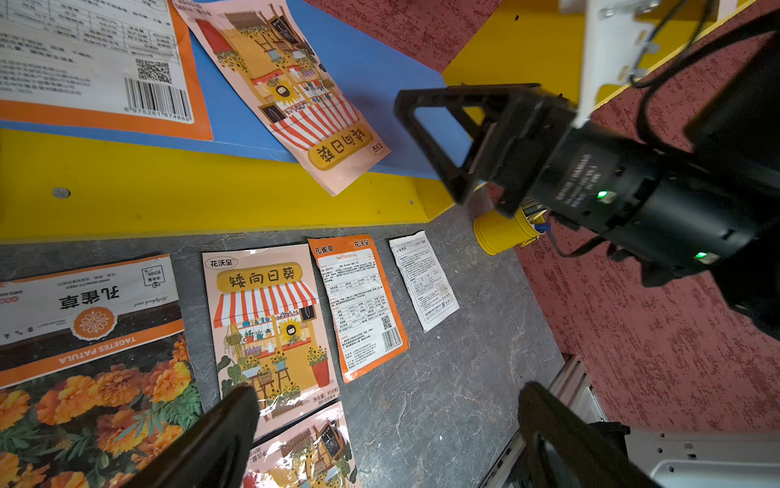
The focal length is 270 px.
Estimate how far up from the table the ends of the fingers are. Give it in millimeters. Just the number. 230
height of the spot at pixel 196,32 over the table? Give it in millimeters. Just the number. 147
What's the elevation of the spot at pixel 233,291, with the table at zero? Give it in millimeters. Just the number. 0
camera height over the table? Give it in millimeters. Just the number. 317
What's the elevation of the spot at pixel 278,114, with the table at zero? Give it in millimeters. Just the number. 145
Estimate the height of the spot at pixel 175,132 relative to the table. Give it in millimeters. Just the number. 148
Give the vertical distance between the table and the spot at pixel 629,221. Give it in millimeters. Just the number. 292
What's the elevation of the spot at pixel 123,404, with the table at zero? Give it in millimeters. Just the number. 0
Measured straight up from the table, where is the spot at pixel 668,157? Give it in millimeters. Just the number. 319
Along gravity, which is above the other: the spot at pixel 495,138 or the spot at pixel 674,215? spot at pixel 674,215
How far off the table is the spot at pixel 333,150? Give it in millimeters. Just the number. 147
